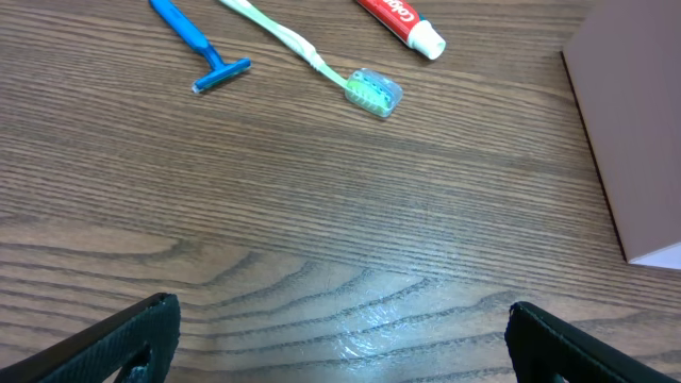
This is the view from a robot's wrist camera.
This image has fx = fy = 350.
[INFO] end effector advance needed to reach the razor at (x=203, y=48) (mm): 177
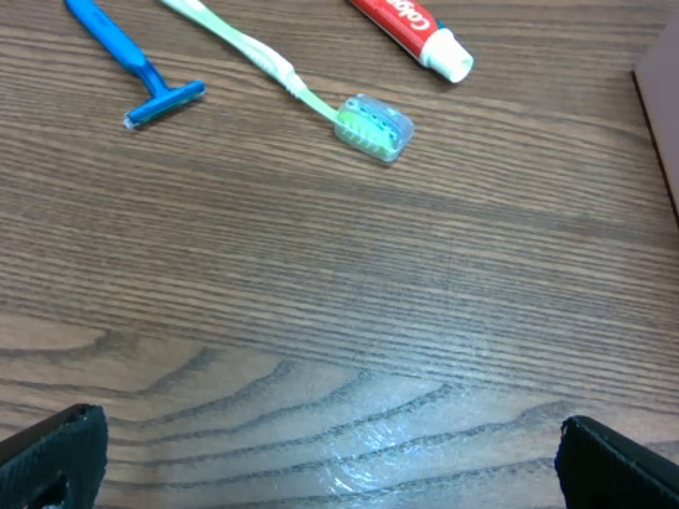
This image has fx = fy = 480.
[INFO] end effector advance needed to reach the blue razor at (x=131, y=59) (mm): 181
